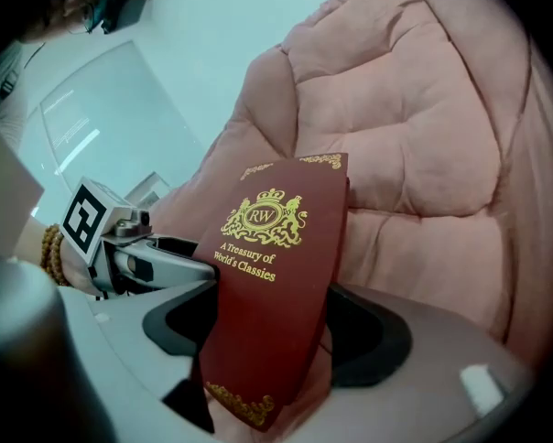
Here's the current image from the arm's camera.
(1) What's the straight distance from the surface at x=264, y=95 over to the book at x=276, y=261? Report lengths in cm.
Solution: around 39.7 cm
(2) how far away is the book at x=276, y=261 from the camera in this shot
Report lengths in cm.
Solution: around 9.5 cm
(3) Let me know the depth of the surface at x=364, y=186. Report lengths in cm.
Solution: around 19.2 cm
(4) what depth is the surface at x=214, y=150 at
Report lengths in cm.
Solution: around 30.0 cm
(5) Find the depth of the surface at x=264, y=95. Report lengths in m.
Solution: around 0.277 m
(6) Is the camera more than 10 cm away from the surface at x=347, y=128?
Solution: yes
